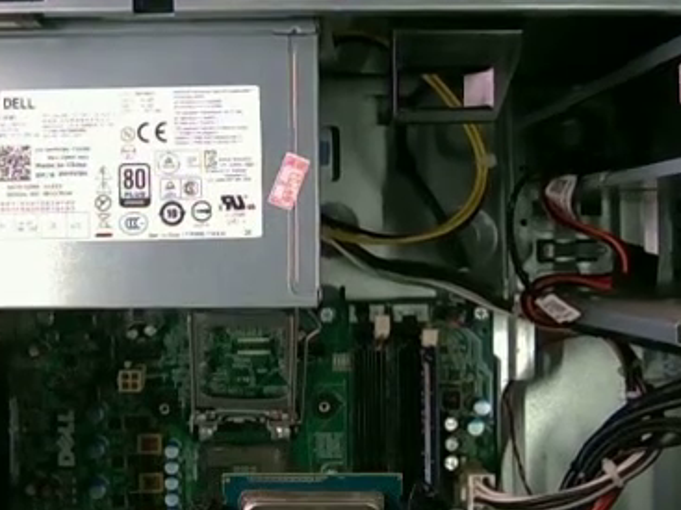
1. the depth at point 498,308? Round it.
14in.
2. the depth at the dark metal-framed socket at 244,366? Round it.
14in.
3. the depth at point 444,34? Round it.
8in.
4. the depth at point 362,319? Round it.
14in.
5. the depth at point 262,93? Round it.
8in.
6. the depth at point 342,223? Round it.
13in.
